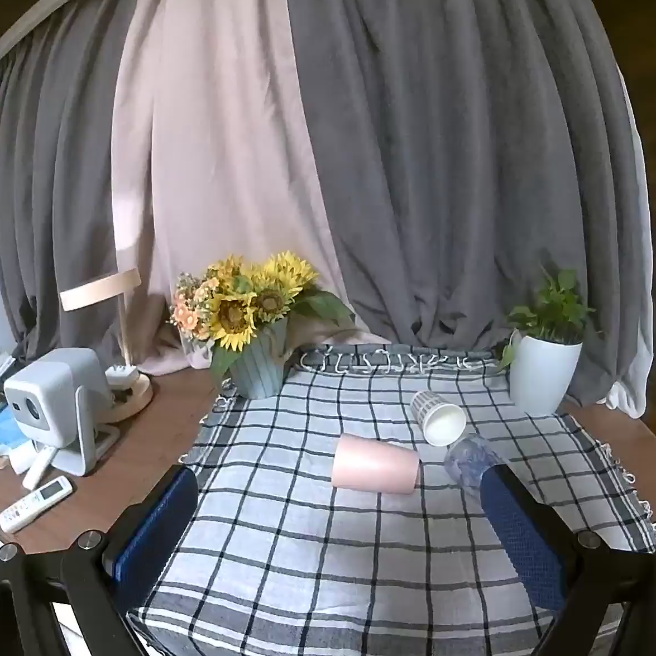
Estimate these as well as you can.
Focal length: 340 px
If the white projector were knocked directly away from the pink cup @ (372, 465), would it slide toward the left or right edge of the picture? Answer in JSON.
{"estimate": "left"}
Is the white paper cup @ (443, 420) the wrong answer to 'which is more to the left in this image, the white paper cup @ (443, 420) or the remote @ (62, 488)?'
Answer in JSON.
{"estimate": "yes"}
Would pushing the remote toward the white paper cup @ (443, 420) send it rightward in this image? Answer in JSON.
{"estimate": "yes"}
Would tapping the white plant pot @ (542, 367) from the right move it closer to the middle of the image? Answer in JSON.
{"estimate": "yes"}
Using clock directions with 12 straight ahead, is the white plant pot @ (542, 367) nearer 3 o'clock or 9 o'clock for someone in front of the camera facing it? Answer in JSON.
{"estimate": "9 o'clock"}
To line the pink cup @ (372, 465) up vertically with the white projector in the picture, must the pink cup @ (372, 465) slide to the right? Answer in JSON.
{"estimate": "no"}
